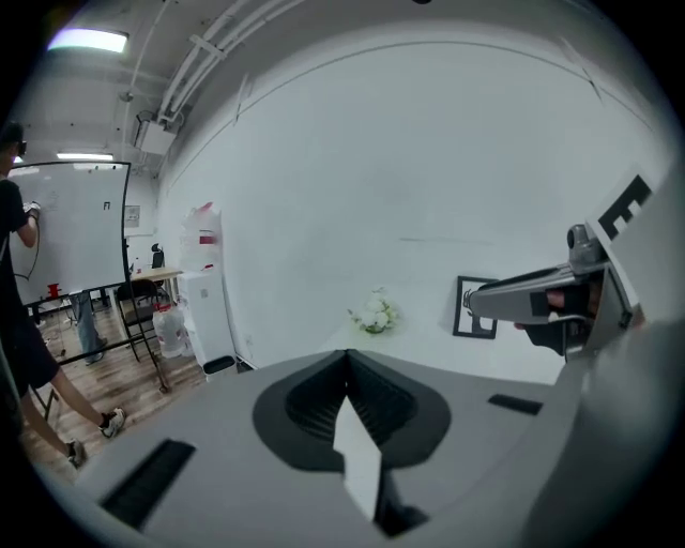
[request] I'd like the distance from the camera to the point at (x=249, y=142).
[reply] 805 millimeters
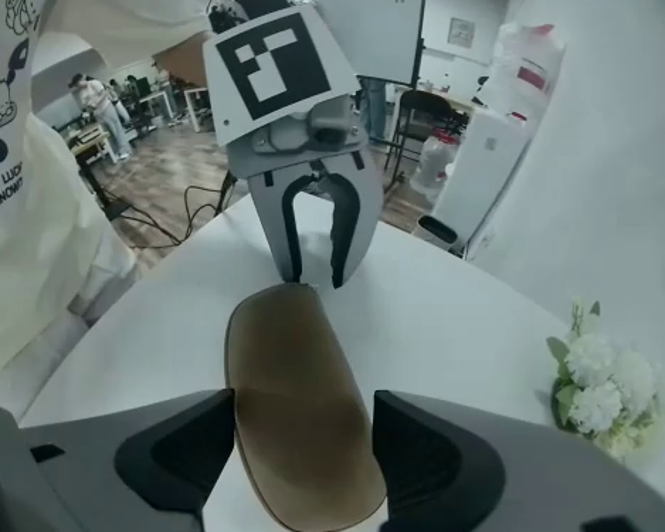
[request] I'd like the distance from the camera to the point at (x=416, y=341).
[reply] 185 millimeters
